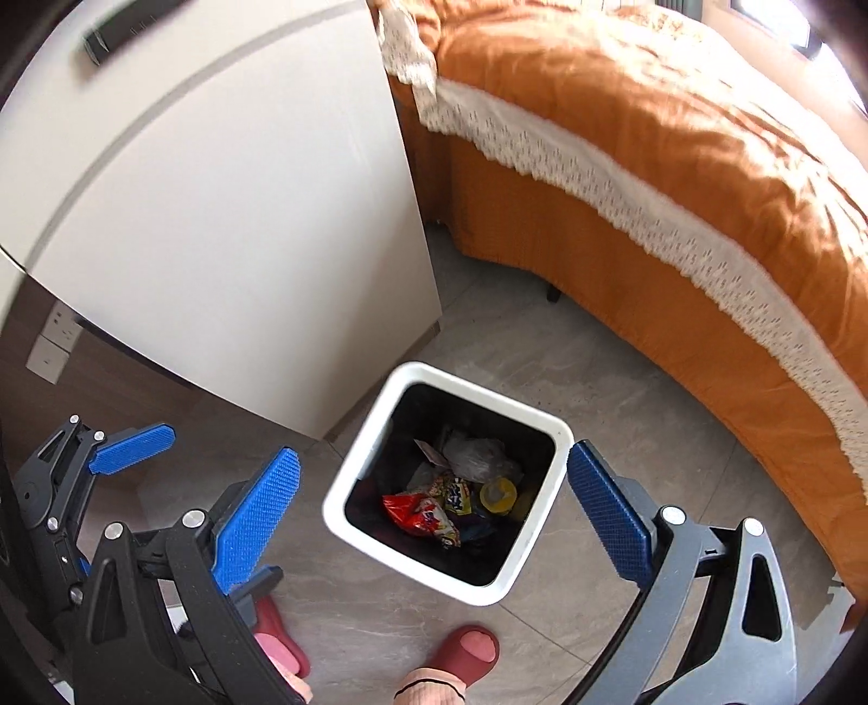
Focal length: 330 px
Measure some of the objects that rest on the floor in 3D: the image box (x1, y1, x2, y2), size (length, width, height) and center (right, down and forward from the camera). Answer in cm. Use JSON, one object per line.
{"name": "white trash bin", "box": [323, 362, 573, 606], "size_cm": [21.2, 21.0, 29.6], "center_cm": [3.1, 19.0, 43.9]}

